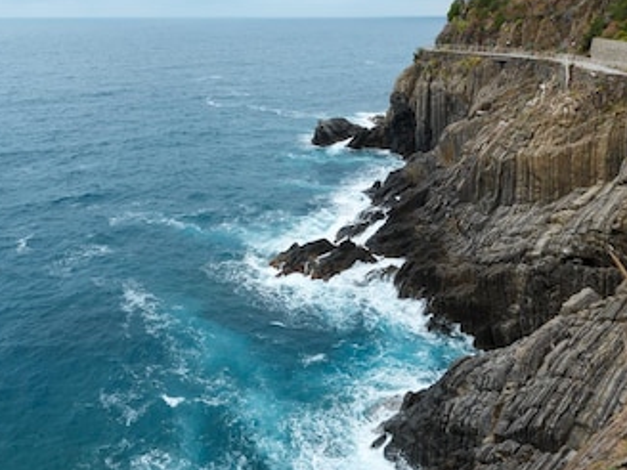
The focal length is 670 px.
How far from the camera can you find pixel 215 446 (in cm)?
3604

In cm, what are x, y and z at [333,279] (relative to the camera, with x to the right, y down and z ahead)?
(153, 374, 5465)

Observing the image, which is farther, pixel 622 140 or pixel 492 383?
pixel 622 140

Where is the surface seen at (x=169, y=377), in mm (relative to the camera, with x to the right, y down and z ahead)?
(-9364, 9238, 42079)

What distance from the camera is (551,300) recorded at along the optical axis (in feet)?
137

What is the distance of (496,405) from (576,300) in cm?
824

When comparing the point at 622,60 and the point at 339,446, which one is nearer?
the point at 339,446

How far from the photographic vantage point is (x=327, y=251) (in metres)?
57.6

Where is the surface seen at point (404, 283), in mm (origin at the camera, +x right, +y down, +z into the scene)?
(6776, 3822, 51652)

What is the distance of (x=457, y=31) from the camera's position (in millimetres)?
83341

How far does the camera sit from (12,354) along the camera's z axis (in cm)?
4394

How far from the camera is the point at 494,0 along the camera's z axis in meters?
82.1

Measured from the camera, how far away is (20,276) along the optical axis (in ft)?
183

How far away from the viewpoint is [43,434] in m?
36.1

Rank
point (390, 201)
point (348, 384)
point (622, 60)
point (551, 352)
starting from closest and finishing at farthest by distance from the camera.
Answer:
point (551, 352)
point (348, 384)
point (622, 60)
point (390, 201)

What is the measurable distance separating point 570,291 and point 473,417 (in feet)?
41.1

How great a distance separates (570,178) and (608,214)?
7009 mm

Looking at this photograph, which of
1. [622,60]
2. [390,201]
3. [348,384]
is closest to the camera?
[348,384]

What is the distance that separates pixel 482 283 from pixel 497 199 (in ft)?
26.0

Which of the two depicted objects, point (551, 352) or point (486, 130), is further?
point (486, 130)

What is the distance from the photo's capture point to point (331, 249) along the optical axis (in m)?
57.7

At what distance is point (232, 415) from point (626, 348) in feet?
68.9

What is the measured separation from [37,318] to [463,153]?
38.0m
